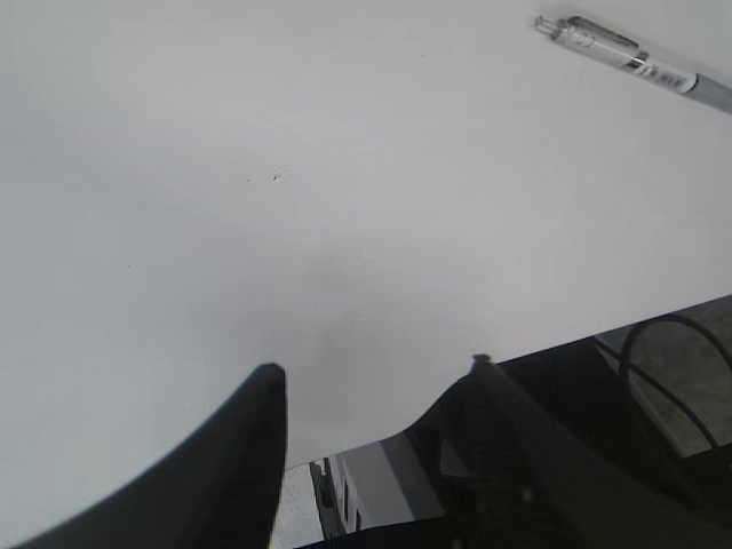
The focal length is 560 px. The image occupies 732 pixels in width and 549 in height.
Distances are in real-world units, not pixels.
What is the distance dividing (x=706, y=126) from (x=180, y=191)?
0.957ft

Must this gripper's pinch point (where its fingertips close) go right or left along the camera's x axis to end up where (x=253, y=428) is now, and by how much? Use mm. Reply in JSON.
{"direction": "left", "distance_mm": 21}

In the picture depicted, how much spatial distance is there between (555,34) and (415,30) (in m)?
0.073

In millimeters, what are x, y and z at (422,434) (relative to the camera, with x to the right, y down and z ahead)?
(69, 220, 696)

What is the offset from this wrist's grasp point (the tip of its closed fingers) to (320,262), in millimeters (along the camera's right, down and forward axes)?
(-26, -28, 175)

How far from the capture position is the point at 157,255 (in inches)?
10.99

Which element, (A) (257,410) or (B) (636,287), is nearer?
(A) (257,410)

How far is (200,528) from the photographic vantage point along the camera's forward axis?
66 mm

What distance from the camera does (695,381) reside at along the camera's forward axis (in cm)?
119.7

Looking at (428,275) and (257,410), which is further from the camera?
(428,275)

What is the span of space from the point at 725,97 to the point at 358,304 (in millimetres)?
233

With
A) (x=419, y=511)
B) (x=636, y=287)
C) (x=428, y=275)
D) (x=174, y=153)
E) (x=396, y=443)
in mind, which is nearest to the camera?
(x=174, y=153)

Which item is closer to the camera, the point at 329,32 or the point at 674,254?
the point at 329,32

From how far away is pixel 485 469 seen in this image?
0.341 ft

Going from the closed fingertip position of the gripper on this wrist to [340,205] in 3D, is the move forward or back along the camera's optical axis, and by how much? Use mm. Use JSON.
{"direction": "forward", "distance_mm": 172}

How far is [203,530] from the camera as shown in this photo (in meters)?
0.066

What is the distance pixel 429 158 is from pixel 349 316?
0.094 metres

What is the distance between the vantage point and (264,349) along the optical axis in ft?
0.976

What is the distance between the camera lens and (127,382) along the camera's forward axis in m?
0.287

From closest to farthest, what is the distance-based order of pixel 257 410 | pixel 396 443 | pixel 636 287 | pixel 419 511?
pixel 257 410, pixel 636 287, pixel 419 511, pixel 396 443

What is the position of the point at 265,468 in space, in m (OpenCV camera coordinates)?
(-0.018, 0.038, 0.101)

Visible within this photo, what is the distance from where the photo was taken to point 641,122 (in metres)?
0.316

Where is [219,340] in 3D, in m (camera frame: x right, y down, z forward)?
(-0.076, 0.044, 0.292)

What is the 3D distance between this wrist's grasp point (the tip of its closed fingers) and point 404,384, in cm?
20.0

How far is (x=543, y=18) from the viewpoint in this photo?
293mm

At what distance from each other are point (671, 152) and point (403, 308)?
0.581 feet

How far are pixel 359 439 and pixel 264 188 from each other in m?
0.149
